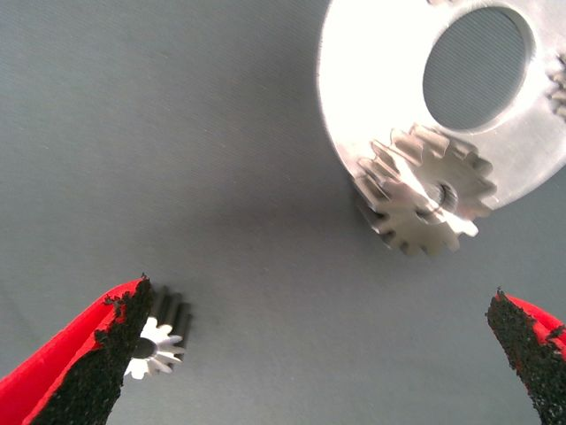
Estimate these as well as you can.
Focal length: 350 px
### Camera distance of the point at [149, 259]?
About 18.1 cm.

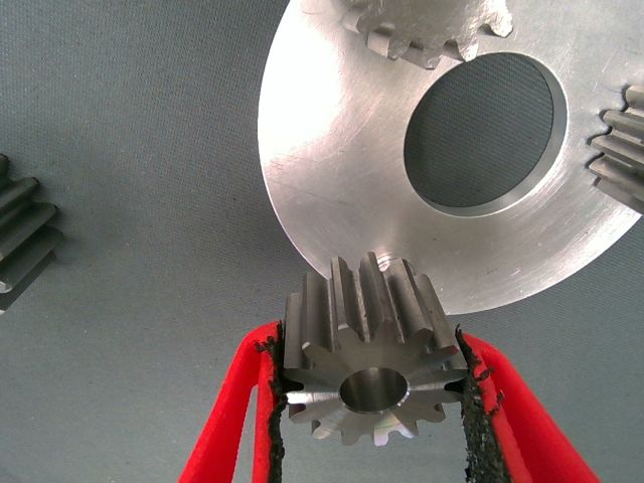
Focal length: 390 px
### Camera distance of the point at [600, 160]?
About 12.5 cm.

